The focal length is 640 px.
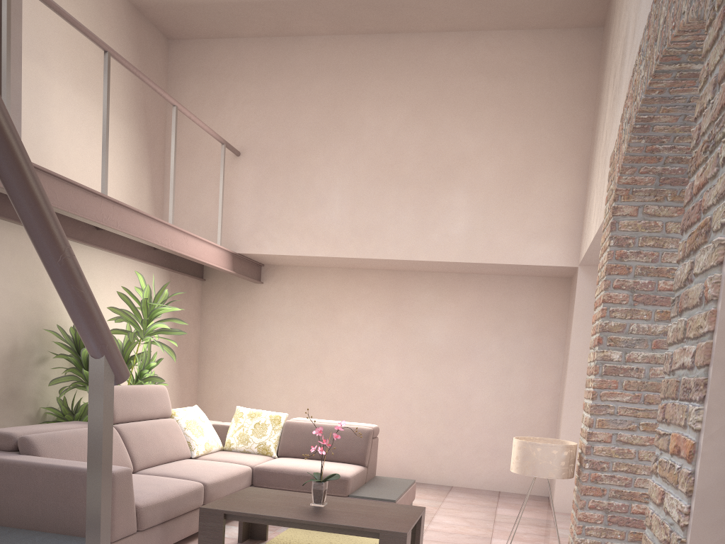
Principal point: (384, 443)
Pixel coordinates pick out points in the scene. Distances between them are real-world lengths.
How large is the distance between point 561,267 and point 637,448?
277 centimetres

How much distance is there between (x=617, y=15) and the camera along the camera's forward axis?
4.41m

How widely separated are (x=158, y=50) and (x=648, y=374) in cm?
564

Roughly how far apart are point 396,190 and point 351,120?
786 millimetres

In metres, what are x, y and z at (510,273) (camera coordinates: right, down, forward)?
(1.26, -1.70, 6.40)

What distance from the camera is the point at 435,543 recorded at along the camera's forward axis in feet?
14.9

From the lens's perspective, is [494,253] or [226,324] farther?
[226,324]

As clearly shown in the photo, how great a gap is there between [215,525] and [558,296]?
14.4 ft

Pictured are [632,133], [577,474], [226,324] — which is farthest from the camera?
[226,324]

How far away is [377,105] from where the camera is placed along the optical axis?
6.00 metres

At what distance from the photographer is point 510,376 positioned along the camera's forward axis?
6664 mm

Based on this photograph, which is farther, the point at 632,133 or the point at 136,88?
the point at 136,88

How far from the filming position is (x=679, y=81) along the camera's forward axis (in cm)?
266

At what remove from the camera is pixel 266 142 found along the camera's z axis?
6.25 m

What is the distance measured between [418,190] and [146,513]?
13.2 feet

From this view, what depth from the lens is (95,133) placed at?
5.43 meters

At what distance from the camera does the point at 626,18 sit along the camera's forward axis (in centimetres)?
385

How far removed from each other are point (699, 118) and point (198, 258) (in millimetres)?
4681

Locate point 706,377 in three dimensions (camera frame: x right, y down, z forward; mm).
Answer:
(749, -153, 1493)

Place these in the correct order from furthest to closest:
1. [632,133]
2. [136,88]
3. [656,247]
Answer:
[136,88]
[656,247]
[632,133]

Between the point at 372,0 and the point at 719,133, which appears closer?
the point at 719,133

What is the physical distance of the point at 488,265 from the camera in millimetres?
6043

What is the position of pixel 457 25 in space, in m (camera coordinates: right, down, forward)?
(0.65, -3.70, 5.69)
